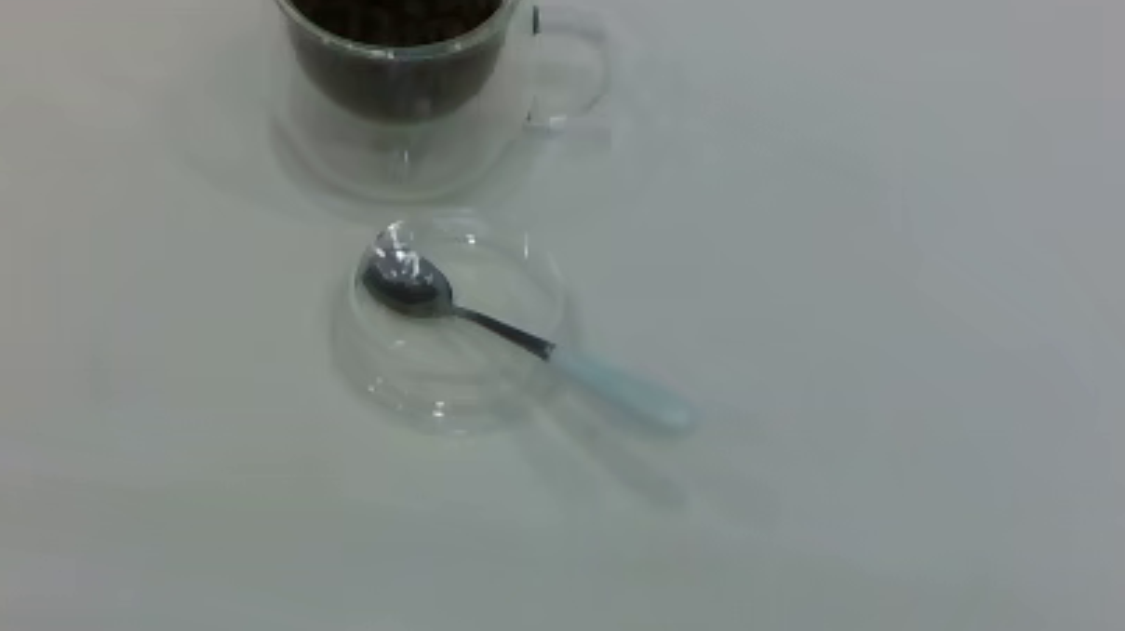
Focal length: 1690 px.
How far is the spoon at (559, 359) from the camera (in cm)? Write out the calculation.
Physical size ≈ 12.9 cm
Opposite edges: (366, 262), (693, 426)
Size in the image = sqrt((693 - 366)^2 + (426 - 262)^2) = 366 px
Distance = focal length * physical size / size in the image = 1690 * 12.9 / 366 = 59.6 cm
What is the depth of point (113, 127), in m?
0.62
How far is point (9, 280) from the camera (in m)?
0.58
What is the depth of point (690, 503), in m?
0.56
